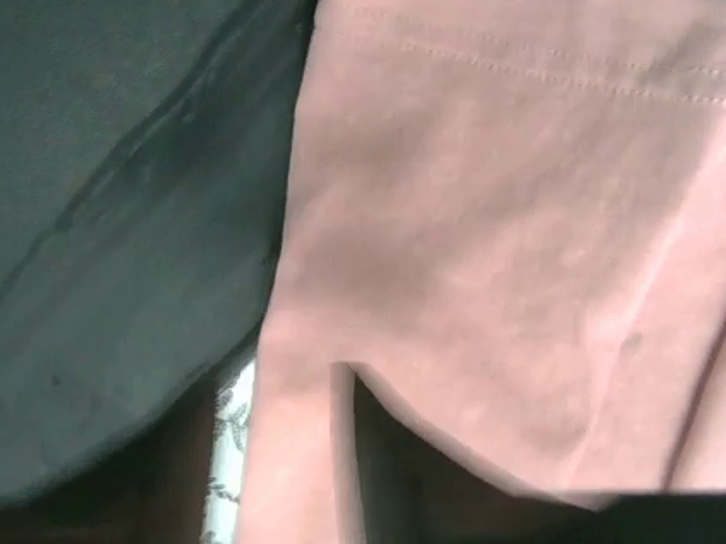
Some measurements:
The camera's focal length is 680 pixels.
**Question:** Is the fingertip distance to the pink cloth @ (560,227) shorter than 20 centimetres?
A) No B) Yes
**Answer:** B)

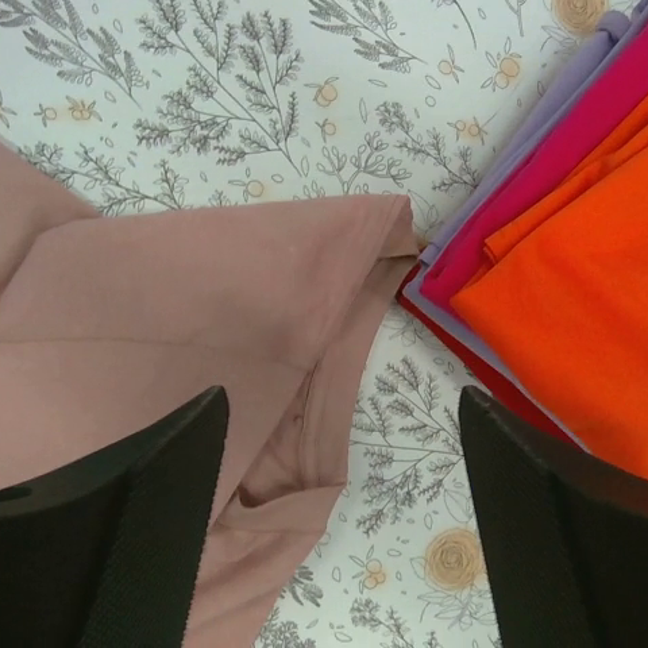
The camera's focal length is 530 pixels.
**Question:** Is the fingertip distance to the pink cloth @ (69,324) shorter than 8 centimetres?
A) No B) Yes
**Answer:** A)

